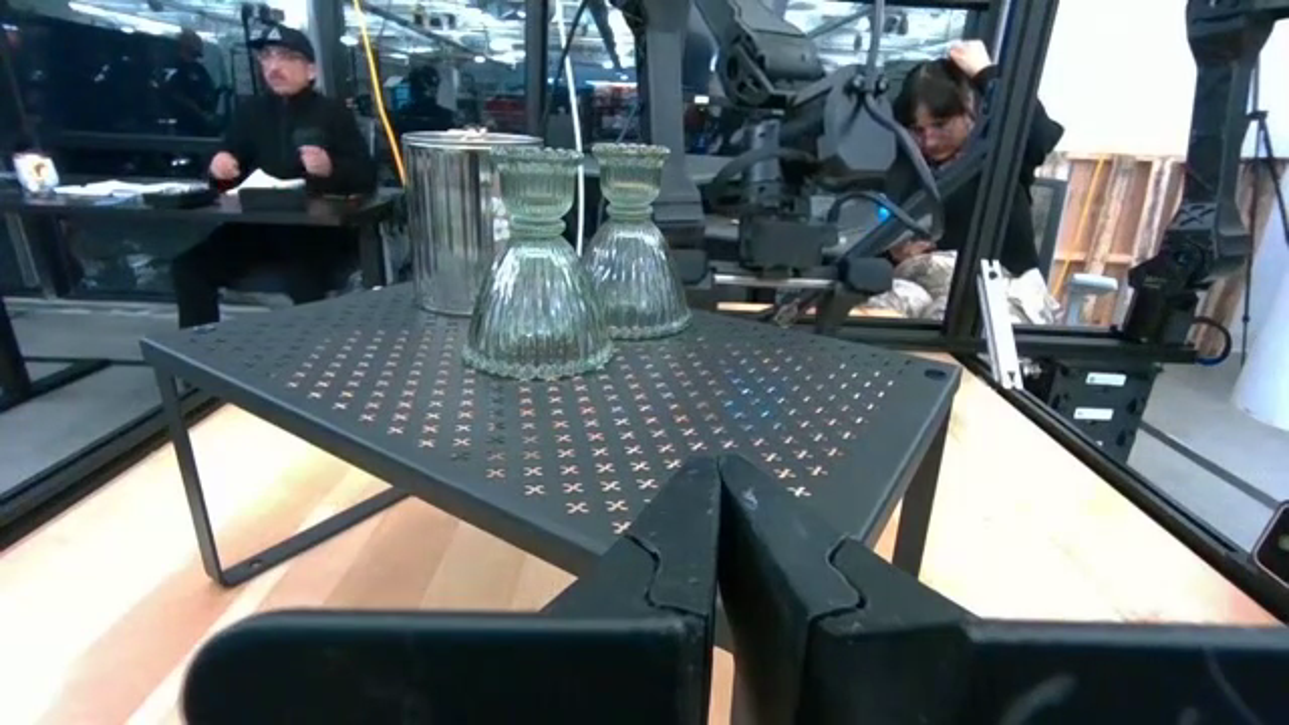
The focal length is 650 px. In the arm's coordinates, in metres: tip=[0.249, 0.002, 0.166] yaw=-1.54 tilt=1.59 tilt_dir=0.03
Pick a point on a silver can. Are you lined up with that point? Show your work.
Silver can: pixel (458, 230)
Spot straight below the gripper: below the picture
Offset right in the picture ≈ -0.112 m
Offset up in the picture ≈ 0.252 m
Picture right, in the arm's axes = (cos(yaw), sin(yaw)) = (cos(-1.54), sin(-1.54)) = (0.031, -1.000)
Picture up, in the arm's axes = (-sin(yaw), cos(yaw)) = (1.000, 0.031)
Move = offset right × picture right + offset up × picture up = -0.112 × (0.031, -1.000) + 0.252 × (1.000, 0.031) = (0.249, 0.120) m
New position = tip + move = (0.249, 0.002) + (0.249, 0.120) = (0.498, 0.122) m
Distance to move = √(0.249² + 0.120²) = 0.276 m
Lined up (within 0.02 m)? 0.276 ≥ 0.02, so no
